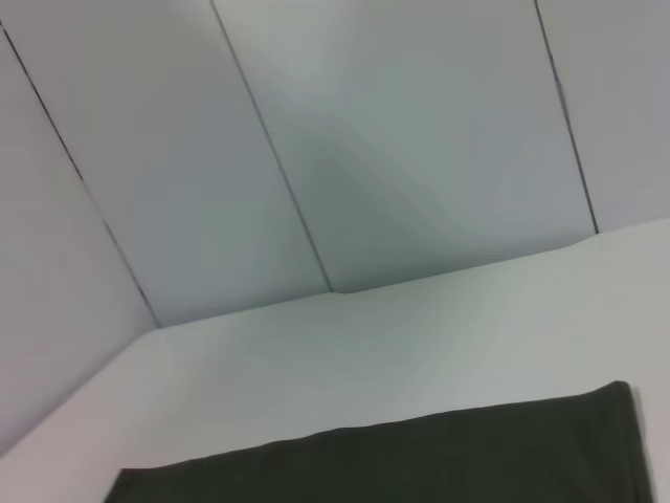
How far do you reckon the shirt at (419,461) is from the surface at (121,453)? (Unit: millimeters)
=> 396 mm
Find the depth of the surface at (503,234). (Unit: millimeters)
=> 856 mm
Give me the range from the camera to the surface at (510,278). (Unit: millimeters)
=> 796 mm
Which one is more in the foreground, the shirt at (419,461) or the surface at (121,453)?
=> The shirt at (419,461)
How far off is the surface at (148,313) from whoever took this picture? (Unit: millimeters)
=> 1142 mm
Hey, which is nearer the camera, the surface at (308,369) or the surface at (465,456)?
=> The surface at (465,456)
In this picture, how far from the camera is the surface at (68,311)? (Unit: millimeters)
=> 1015 mm
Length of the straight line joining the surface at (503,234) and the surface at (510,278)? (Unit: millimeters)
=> 83 mm
